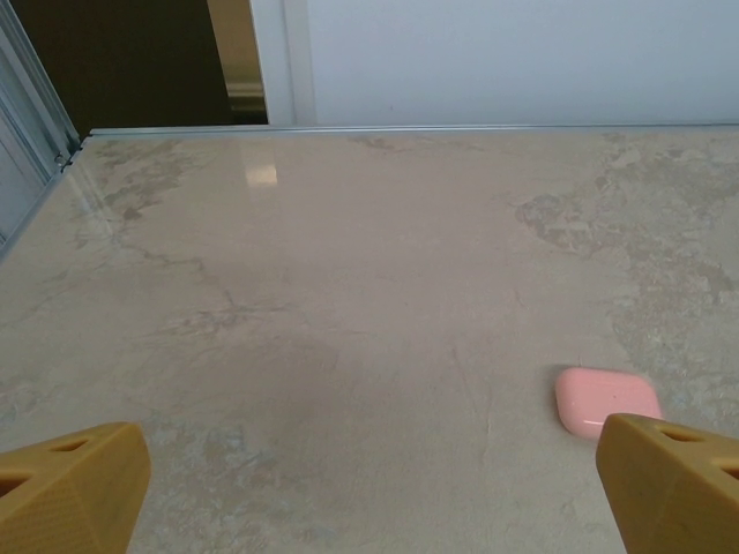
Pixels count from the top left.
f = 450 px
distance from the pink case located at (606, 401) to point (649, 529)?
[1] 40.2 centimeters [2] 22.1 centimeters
2
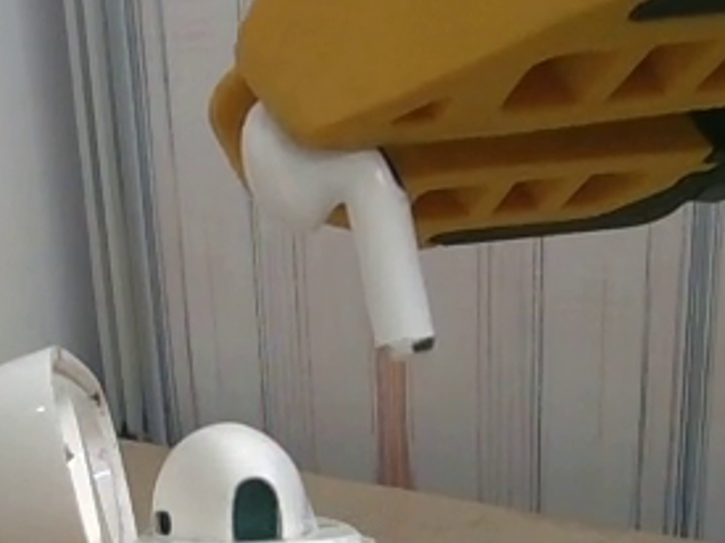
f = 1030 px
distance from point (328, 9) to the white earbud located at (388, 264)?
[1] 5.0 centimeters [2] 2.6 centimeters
2
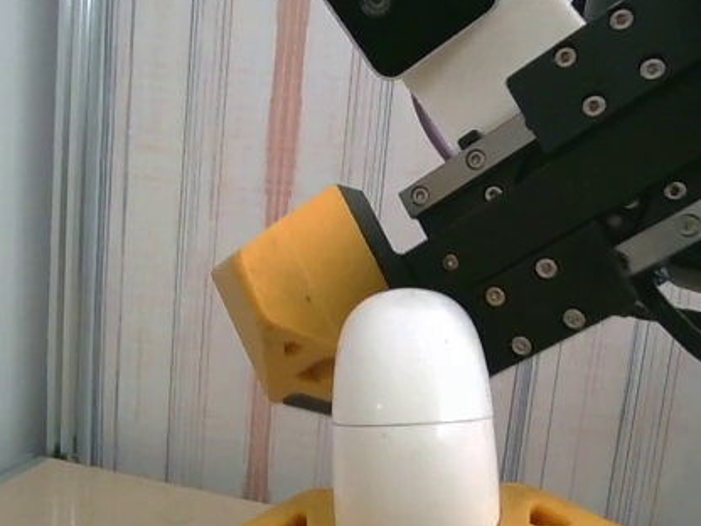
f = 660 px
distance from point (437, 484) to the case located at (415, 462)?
0.3 centimeters.
